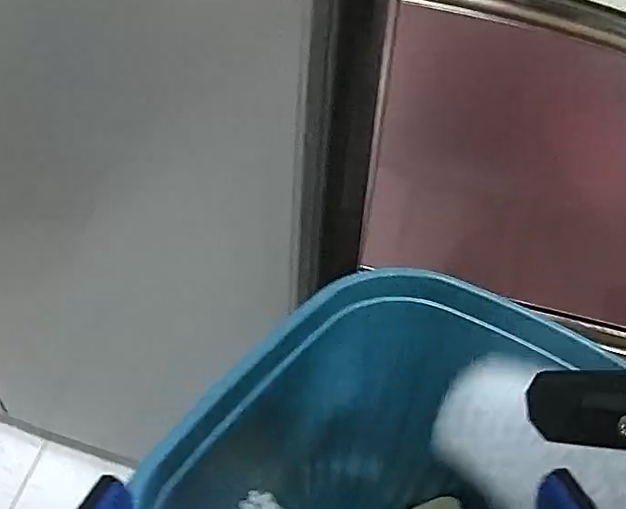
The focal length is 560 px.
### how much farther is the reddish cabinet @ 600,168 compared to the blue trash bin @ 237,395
25.7 centimetres

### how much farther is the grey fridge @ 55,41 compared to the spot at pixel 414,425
11.8 centimetres

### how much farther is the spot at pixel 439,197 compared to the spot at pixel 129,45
12.8 centimetres

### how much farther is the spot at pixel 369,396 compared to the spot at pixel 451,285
3.7 centimetres

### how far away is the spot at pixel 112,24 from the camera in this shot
39.0 centimetres

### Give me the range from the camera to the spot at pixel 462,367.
25.6 centimetres

